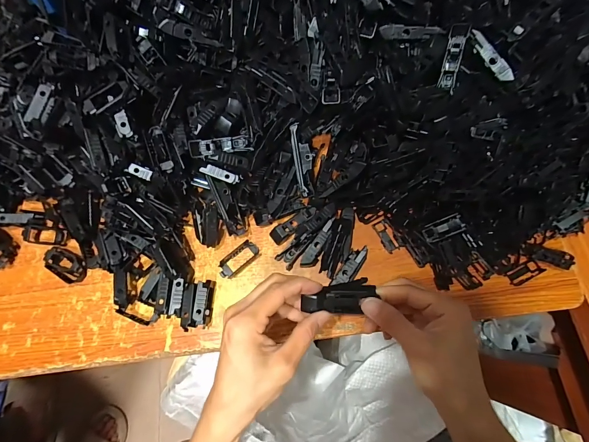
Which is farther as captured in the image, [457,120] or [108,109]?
[457,120]

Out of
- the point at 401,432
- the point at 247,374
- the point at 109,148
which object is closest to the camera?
the point at 247,374

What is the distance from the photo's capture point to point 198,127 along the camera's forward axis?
323 millimetres

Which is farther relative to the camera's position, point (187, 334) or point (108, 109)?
point (187, 334)

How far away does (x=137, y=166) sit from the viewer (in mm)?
352

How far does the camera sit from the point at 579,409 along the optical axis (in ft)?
1.265

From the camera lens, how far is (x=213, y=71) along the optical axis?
0.344 metres

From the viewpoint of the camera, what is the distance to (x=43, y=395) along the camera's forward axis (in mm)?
830

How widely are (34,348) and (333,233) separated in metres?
0.355

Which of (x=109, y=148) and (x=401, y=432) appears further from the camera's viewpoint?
(x=109, y=148)

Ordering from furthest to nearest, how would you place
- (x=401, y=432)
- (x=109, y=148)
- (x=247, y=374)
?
(x=109, y=148)
(x=401, y=432)
(x=247, y=374)

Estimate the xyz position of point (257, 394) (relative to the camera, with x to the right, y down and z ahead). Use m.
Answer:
(-0.026, 0.123, 0.218)

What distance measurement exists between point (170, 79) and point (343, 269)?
28.0 cm

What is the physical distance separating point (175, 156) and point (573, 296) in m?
0.466

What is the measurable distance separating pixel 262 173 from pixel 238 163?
29mm

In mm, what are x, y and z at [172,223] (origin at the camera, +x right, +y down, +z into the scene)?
(-142, 3, 357)

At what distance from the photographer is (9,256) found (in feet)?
1.217

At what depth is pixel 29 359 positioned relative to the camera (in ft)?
1.106

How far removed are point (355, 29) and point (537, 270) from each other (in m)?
0.333

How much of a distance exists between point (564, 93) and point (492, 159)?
101 millimetres

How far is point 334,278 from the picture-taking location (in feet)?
1.108

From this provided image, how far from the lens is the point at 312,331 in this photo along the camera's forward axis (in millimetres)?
244

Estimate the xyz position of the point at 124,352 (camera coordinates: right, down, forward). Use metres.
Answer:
(-0.187, 0.144, 0.337)
